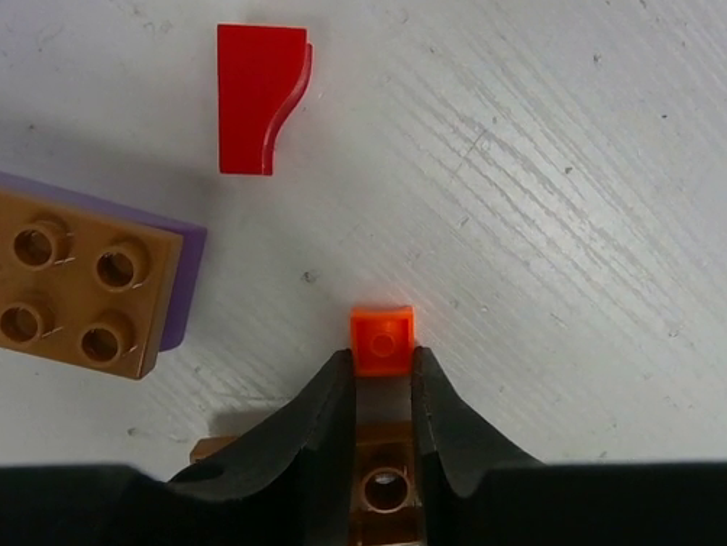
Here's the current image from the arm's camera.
### Distance from camera: which is greater, pixel 52,290 or pixel 636,523?
Pixel 52,290 is deeper.

### Distance from camera: which is greater, pixel 452,420 or pixel 668,100?
Pixel 668,100 is deeper.

### How far does pixel 561,338 lie from the point of view of this shot? No need to be exact.
Roughly 15 centimetres from the viewpoint.

### distance from pixel 561,338 to pixel 220,416? No need to be exact.
approx 9 centimetres

### What's the depth of pixel 103,77 in this frame? No need to be exact.
Maybe 14 centimetres.

### In the actual world, pixel 668,100 is how far from pixel 103,77? No need to be exact.
14 centimetres

